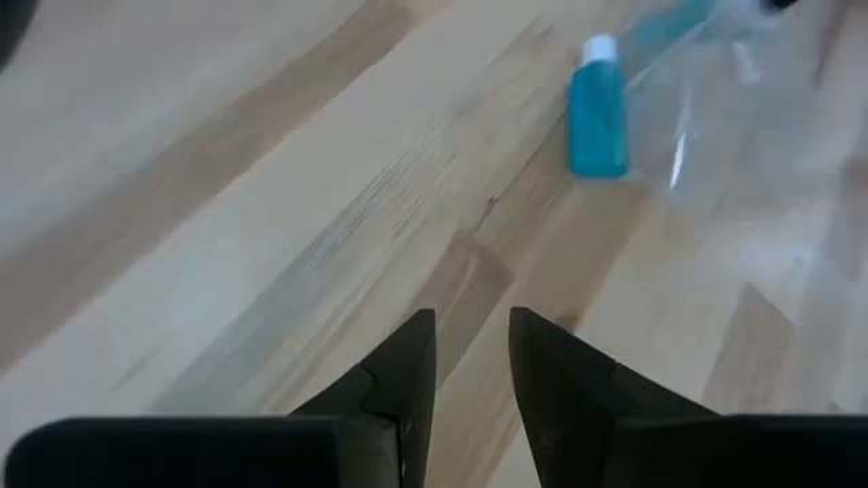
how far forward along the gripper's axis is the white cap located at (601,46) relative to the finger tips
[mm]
202
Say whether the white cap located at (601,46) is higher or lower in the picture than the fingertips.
higher
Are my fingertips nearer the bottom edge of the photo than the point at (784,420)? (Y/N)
N
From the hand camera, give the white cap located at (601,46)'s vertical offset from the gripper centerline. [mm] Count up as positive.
+81
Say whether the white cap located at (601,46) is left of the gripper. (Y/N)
N
